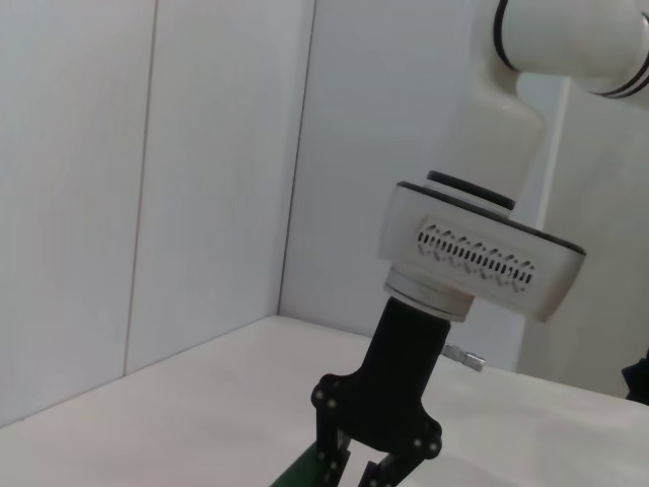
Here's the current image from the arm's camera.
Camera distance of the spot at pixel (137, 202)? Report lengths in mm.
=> 650 mm
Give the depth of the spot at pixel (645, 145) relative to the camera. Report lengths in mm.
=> 1796 mm
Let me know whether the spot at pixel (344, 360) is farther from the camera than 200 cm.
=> No
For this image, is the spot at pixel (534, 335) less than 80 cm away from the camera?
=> No
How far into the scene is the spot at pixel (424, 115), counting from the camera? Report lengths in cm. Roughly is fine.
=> 93 cm
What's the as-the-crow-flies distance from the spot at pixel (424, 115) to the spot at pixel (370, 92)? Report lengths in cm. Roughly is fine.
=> 9 cm
